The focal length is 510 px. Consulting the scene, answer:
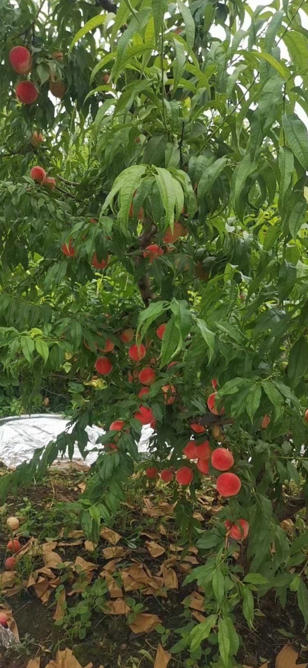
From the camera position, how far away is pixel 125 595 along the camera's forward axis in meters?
1.94

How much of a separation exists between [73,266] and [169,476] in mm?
973

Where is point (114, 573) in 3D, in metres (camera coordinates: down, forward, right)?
(0.95, 2.01, -0.16)

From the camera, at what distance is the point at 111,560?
2157 millimetres

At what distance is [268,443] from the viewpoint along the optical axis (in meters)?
1.53

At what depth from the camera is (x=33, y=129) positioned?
165 cm

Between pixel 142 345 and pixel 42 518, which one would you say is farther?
pixel 42 518

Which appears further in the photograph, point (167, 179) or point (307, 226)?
point (307, 226)

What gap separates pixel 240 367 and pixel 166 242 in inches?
14.1

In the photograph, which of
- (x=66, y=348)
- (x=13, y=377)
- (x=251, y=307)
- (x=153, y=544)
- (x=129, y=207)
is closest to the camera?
(x=129, y=207)

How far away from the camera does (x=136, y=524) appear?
2438mm

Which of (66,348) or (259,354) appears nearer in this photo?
(259,354)

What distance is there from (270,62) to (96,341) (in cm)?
87

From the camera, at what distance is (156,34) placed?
59 cm

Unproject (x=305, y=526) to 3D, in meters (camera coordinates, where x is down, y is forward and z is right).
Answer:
(0.88, 2.31, 0.69)

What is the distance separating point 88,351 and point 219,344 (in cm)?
64

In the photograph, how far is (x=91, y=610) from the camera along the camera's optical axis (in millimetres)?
1852

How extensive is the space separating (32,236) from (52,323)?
27 cm

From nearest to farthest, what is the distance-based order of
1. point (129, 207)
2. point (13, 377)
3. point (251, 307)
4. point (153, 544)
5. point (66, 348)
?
point (129, 207), point (251, 307), point (66, 348), point (13, 377), point (153, 544)

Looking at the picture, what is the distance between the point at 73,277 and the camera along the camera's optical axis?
4.69 feet

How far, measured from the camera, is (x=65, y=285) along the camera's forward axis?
168 centimetres

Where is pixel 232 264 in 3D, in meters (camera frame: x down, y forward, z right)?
(-0.19, 1.35, 0.21)

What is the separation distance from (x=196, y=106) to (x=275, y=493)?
3.79 feet
